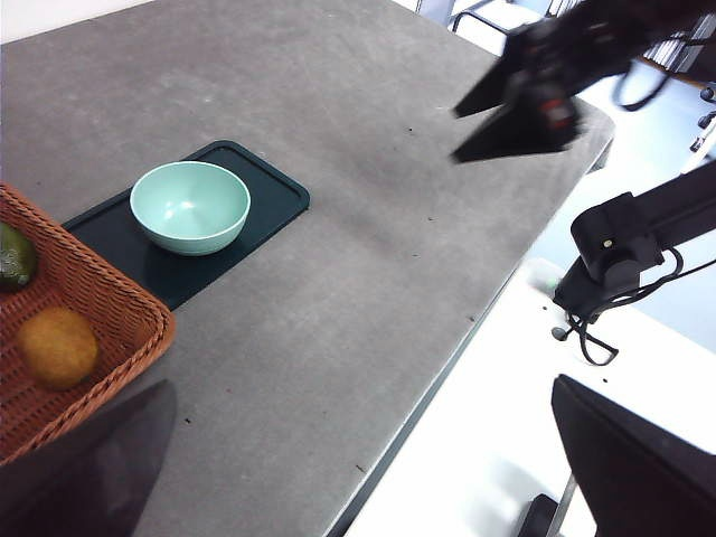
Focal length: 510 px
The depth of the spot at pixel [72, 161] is 24 inches.
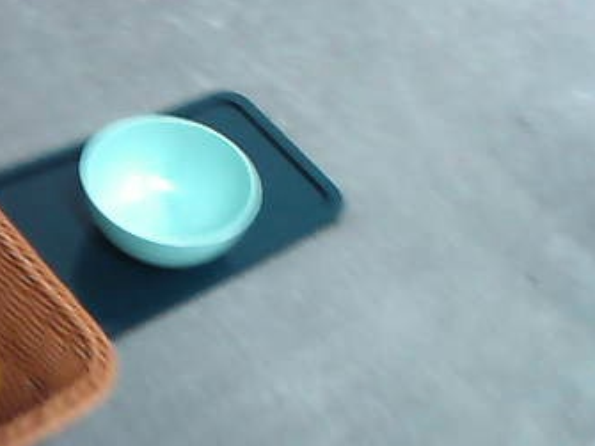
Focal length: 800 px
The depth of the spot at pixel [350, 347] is 22 inches.
